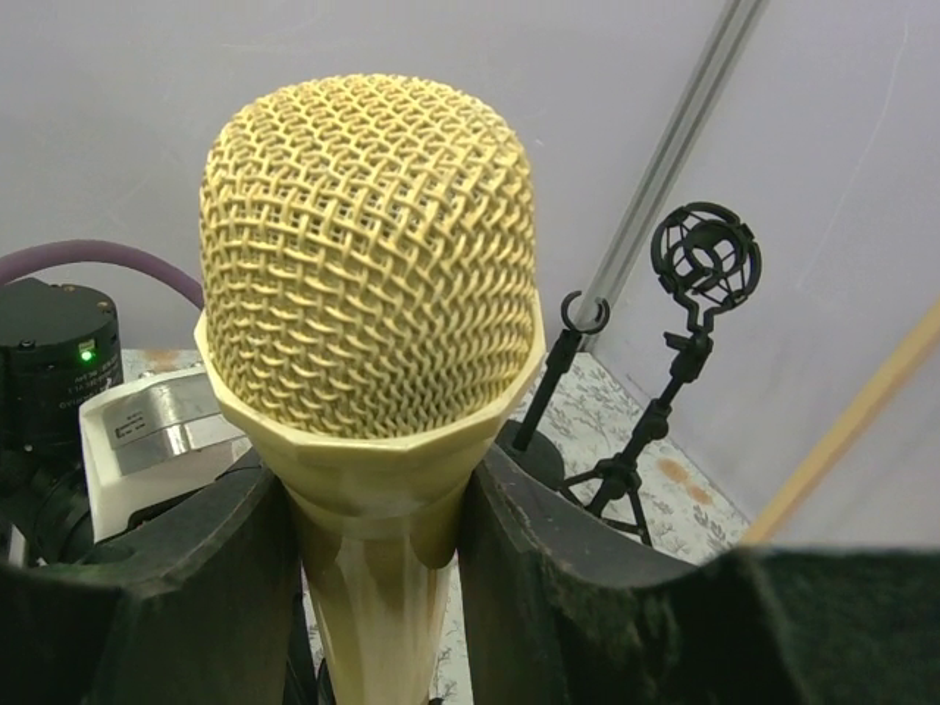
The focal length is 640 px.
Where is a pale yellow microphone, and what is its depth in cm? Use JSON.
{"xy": [372, 323], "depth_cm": 7.5}
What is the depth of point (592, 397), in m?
0.832
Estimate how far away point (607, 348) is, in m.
0.933
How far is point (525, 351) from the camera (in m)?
0.089
